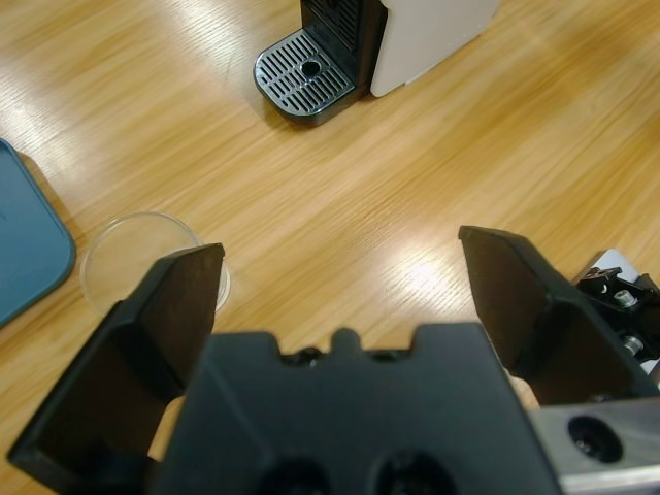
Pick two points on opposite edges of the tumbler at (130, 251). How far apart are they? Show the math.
Physical span ≈ 9.8 cm
Opposite edges: (81, 286), (176, 219)
Span in pixels = √((176 − 81)² + (286 − 219)²) = 116 px
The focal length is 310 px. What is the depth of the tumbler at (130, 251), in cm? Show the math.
Depth = focal length × physical span ÷ span in pixels = 310 × 9.8 ÷ 116 = 26.2 cm
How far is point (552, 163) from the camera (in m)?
0.332
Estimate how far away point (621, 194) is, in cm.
33.3
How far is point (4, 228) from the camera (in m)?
0.263
